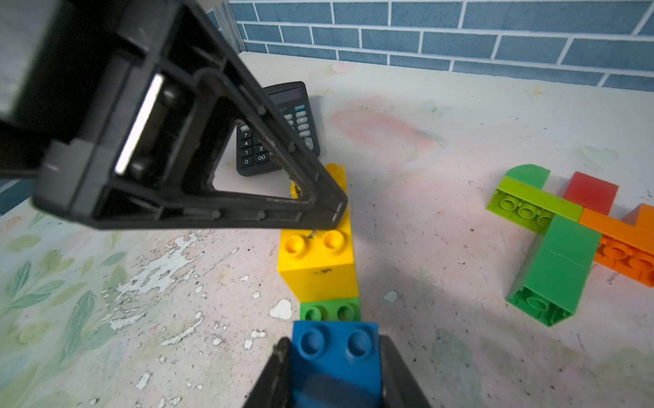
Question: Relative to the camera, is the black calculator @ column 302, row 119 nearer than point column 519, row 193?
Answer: nope

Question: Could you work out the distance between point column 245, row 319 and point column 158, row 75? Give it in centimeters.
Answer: 21.0 cm

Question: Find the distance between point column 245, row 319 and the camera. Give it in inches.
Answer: 8.9 in

